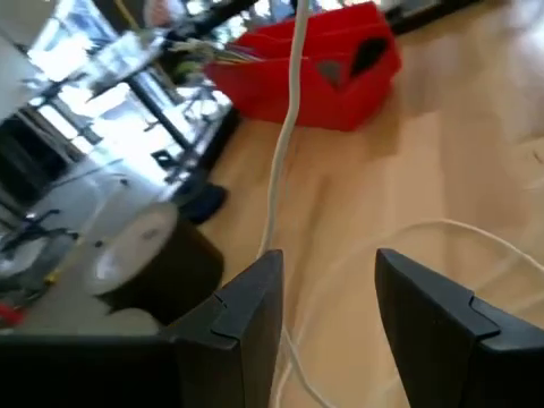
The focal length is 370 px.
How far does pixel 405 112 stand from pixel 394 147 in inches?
2.36

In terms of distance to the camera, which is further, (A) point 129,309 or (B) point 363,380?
(A) point 129,309

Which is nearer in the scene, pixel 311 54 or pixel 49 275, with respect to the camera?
pixel 311 54

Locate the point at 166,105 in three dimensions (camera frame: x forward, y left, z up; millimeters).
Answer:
(3422, 972, 902)

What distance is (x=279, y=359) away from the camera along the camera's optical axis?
0.26 metres

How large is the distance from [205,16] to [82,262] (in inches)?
75.55

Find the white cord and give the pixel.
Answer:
[283,135]

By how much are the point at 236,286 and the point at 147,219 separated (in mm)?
319

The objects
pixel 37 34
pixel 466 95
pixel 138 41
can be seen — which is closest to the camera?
pixel 466 95

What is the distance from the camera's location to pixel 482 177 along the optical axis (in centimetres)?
27.6

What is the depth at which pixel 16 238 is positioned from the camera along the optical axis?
337.6 cm

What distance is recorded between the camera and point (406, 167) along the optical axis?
0.33 metres

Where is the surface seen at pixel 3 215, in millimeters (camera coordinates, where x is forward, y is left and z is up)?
(3380, 2411, -108)

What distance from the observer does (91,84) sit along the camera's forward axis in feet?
8.37

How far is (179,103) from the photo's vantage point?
3.46 meters

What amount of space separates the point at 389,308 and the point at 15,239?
4037 mm

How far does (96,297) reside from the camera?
31.5cm

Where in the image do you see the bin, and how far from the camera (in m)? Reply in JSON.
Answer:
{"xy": [313, 68], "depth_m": 0.366}

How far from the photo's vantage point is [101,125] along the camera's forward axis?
167.69 inches
